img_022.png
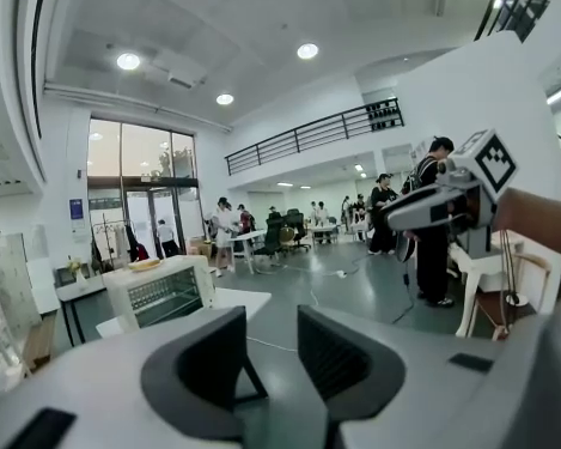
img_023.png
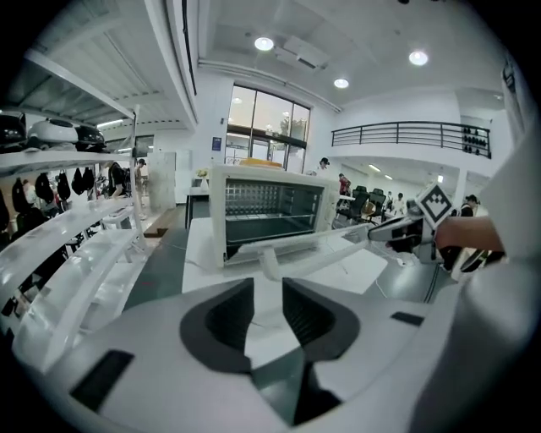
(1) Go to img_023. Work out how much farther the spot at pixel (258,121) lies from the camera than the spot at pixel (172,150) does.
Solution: 95 cm.
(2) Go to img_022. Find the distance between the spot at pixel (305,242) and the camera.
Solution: 554 cm.
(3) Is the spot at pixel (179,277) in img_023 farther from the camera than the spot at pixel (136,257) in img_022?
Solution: No.
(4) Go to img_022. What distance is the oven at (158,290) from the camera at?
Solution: 80 cm.
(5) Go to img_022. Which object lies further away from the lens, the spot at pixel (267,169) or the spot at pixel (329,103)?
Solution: The spot at pixel (267,169).
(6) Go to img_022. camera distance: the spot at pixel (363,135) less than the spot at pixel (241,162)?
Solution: Yes.
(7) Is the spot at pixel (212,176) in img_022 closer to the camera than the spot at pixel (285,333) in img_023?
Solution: No.
